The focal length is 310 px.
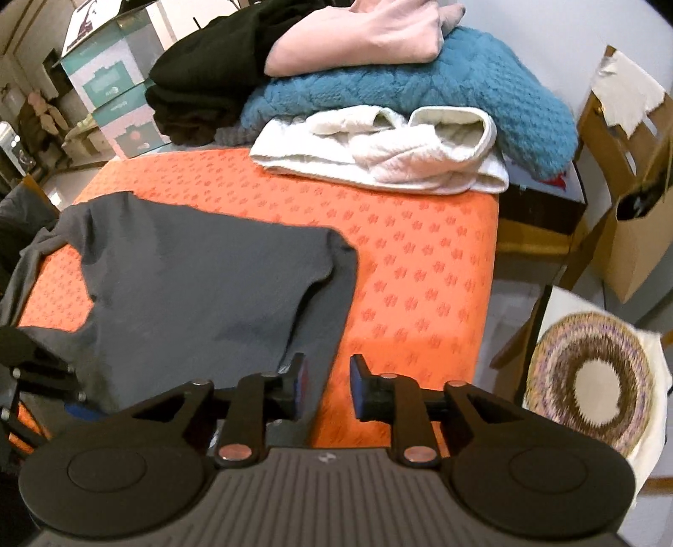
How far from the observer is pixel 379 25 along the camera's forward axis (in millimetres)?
238

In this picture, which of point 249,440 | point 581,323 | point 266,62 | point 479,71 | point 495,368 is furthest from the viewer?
point 495,368

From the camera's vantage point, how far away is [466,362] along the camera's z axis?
230 mm

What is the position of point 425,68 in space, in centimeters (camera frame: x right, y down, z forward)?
(8.8, -20.1, 25.1)

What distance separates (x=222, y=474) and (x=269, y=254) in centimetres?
25.3

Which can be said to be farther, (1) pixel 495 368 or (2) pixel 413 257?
(1) pixel 495 368

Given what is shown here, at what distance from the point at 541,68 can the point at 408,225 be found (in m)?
0.868

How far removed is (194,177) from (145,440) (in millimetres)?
463

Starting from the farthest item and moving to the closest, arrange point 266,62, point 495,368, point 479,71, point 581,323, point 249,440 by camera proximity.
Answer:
point 495,368 > point 581,323 > point 266,62 > point 479,71 > point 249,440

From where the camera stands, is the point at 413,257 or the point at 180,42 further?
the point at 180,42

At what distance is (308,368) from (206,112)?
1.243ft

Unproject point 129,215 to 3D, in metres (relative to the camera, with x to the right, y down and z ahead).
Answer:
(-0.312, -0.091, 0.395)

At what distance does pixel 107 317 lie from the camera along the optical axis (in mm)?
290

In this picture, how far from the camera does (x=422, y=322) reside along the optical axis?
251mm

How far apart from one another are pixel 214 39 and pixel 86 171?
385.1 cm

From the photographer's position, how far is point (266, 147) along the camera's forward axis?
0.357 metres

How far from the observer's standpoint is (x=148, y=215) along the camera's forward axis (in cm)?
38.5

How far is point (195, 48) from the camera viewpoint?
328 mm

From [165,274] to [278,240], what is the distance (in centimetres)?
13.9

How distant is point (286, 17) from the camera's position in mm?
299

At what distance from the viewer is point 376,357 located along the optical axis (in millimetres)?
242

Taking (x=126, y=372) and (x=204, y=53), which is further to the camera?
(x=204, y=53)

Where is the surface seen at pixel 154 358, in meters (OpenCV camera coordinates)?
(-0.170, 0.079, 0.250)
